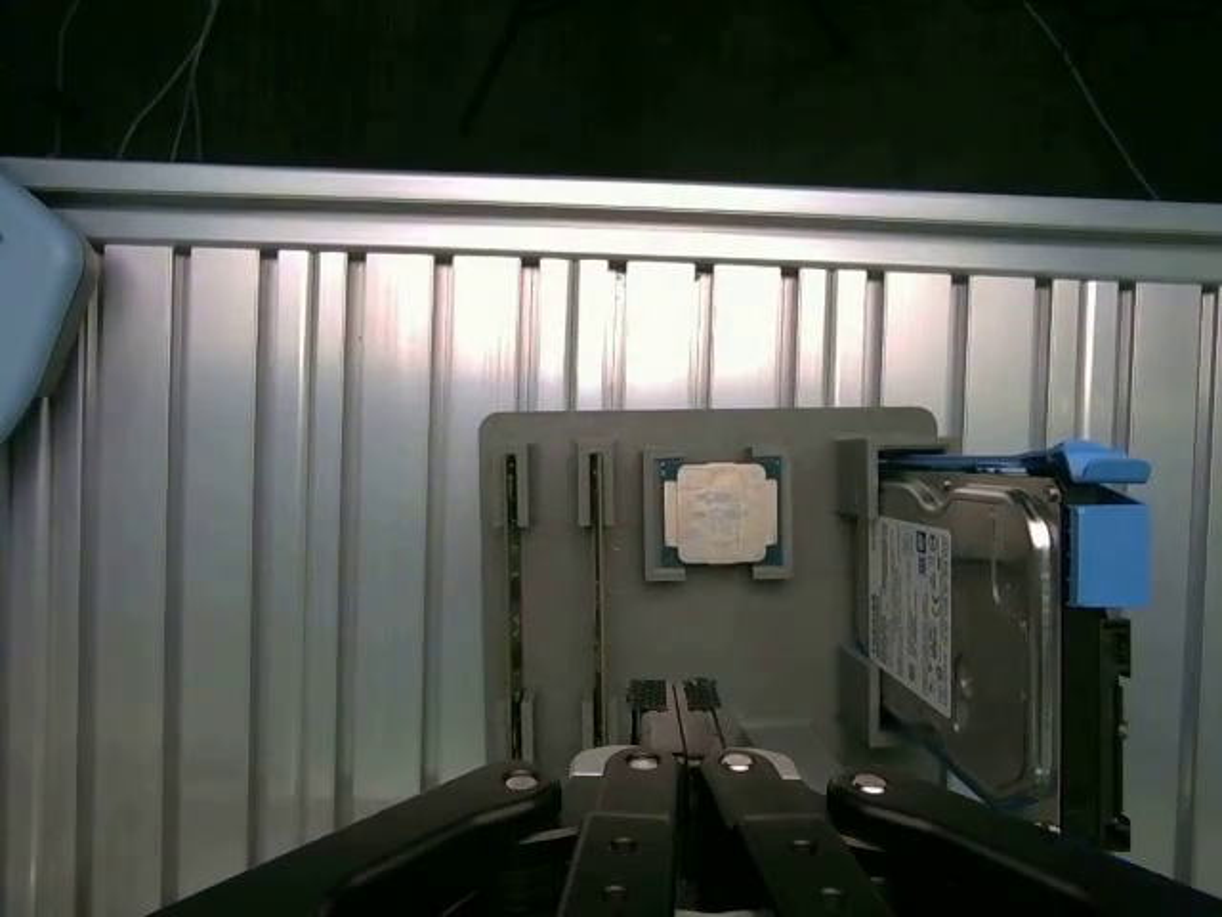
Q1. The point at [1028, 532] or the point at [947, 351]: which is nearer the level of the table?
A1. The point at [947, 351].

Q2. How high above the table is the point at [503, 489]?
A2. About 3.3cm.

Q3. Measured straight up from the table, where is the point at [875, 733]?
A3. About 4.5cm.

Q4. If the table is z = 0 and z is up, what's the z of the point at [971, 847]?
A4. About 25.8cm.

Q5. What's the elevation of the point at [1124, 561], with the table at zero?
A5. About 15.9cm.

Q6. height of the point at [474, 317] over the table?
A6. About 0.0cm.

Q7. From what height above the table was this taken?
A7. About 34.5cm.

